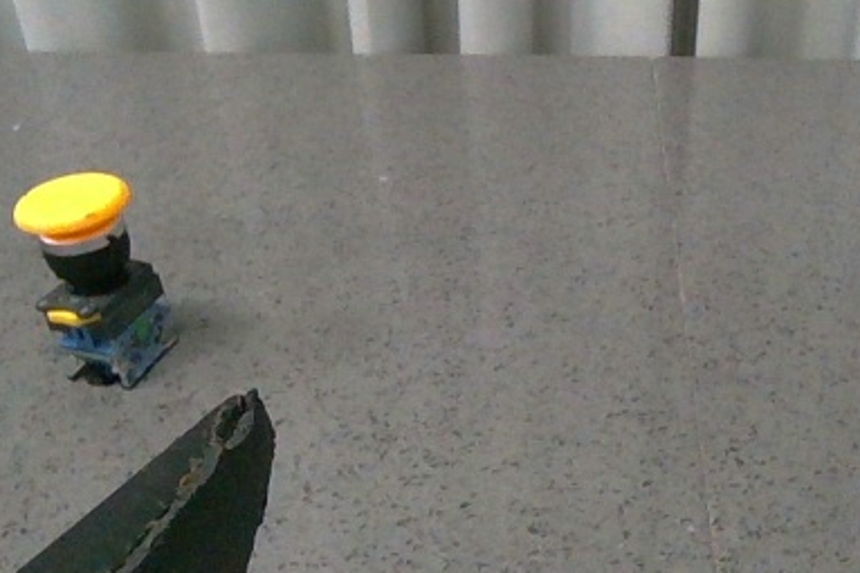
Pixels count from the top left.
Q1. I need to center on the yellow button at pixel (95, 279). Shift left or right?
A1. left

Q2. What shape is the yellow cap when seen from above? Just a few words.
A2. Round, like a mushroom cap

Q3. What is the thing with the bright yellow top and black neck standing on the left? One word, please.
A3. Button

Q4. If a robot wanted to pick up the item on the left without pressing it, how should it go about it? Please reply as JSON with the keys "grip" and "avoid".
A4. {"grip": "the sides of the dark body below the cap", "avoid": "pushing down on the yellow cap"}

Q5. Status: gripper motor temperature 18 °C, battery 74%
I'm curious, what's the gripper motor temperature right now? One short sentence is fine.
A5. The gripper motor is at 18 °C.

